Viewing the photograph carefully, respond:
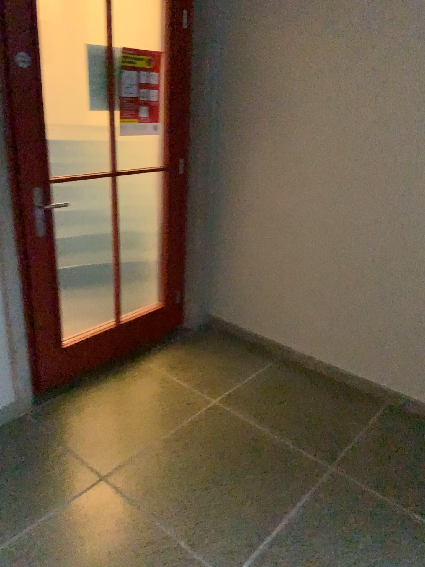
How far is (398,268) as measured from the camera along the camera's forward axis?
2.35 metres

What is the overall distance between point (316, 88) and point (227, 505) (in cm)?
200

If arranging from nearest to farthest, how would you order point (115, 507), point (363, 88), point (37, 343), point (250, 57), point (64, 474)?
point (115, 507)
point (64, 474)
point (363, 88)
point (37, 343)
point (250, 57)

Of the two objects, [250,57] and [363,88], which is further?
[250,57]

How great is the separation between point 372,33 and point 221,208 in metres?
1.27

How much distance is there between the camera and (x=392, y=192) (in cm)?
228

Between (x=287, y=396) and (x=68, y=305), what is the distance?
1.28 meters

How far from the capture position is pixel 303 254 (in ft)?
8.88

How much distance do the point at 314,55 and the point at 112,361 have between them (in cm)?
201

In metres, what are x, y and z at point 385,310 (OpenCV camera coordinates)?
(0.91, 0.17, 2.46)

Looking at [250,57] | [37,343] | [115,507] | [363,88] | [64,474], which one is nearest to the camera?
[115,507]

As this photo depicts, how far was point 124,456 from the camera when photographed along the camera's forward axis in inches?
81.7

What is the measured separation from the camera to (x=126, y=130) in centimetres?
249

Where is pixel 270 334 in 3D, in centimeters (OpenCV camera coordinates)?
(37, 37, 301)

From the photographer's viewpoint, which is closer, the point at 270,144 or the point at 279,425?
the point at 279,425

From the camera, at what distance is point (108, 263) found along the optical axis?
2.62 m

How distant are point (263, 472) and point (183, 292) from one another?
148cm

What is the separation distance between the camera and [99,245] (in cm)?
255

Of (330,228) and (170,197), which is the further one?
(170,197)

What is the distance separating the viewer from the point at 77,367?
2648 mm

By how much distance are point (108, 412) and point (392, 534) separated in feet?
4.49

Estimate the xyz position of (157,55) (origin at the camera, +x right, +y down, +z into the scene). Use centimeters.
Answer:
(-29, -120, 254)

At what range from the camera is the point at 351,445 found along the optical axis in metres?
2.22
